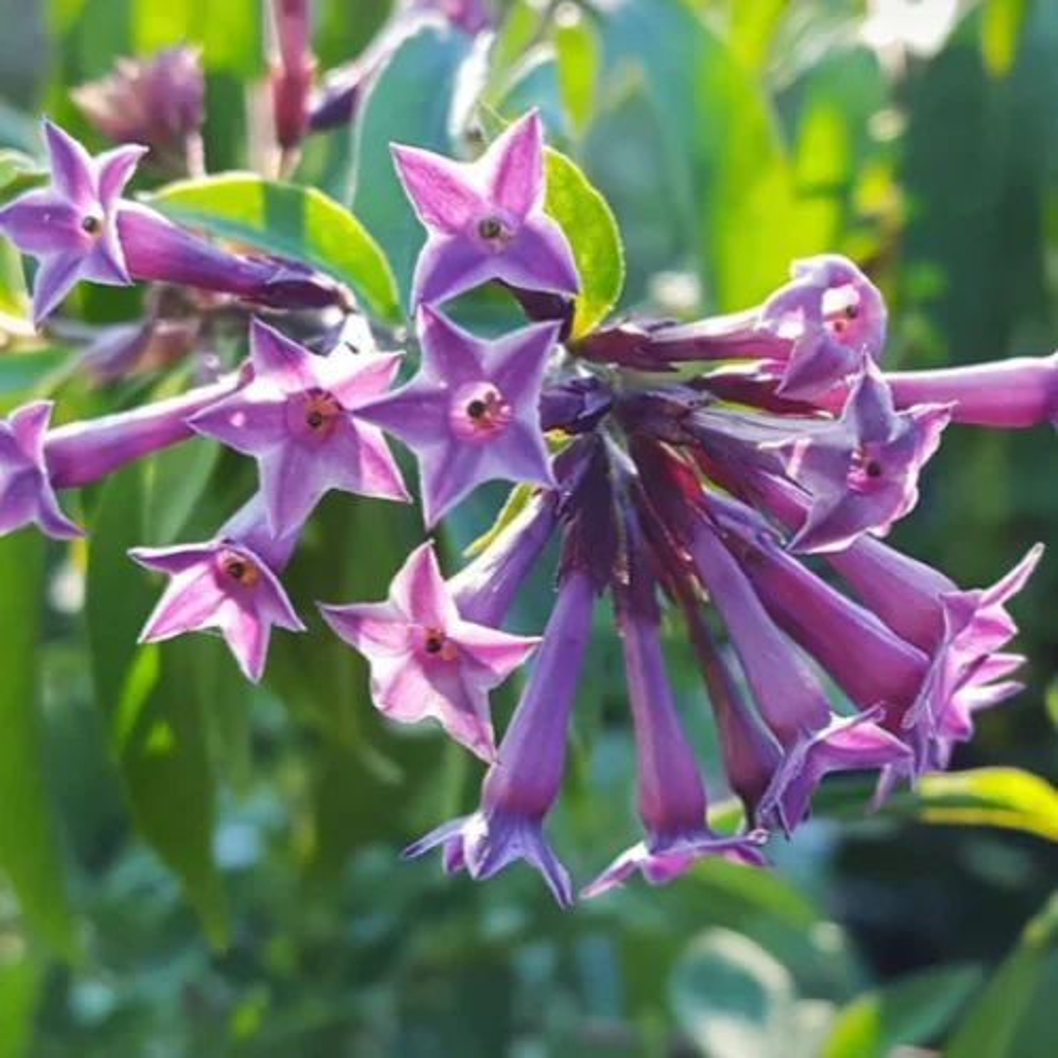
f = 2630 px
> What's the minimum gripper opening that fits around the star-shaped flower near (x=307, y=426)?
1.4 centimetres
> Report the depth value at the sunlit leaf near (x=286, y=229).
19.4 centimetres
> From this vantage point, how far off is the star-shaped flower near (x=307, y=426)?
16.8 centimetres
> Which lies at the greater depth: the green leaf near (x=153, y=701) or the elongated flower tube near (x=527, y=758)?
the green leaf
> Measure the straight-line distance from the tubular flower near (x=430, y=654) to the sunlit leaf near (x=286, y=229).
4.0 centimetres
